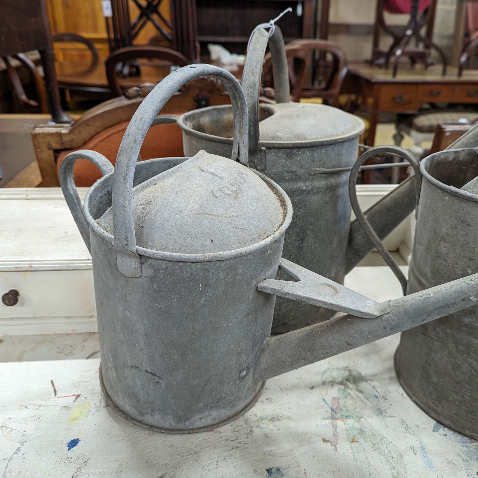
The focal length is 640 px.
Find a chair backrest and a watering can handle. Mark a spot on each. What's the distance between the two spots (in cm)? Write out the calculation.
Chair backrest: pixel (114, 126), depth ≈ 136.9 cm
Watering can handle: pixel (136, 142), depth ≈ 63.7 cm
Gap across the image ≈ 23.2 cm
Depth gap = 136.9 - 63.7 = 73.2 cm
Total distance = √(gap across the image² + depth gap²) = √(23.2² + 73.2²) = 76.8 cm
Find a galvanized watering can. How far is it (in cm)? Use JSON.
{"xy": [213, 277], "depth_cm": 67.9}
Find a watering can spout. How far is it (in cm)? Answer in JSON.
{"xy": [365, 315], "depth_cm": 70.6}
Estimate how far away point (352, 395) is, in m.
0.91
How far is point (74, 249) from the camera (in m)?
1.07
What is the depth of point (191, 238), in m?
0.68
